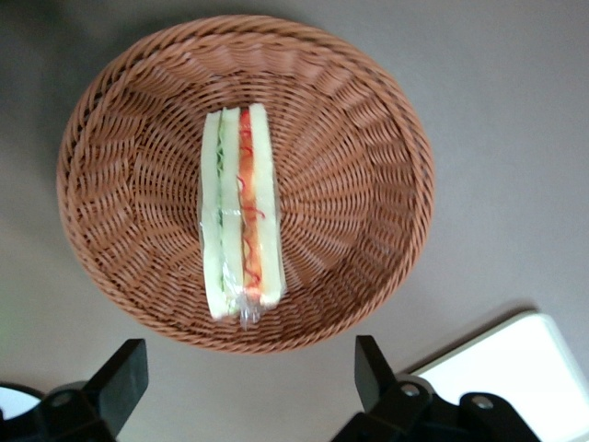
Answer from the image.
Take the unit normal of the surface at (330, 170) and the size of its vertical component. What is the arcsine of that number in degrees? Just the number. 85
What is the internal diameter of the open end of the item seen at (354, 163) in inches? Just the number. 10.8
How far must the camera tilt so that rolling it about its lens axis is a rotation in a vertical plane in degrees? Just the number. 61
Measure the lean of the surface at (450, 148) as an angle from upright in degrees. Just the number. 90
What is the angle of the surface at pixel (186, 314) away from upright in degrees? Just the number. 29
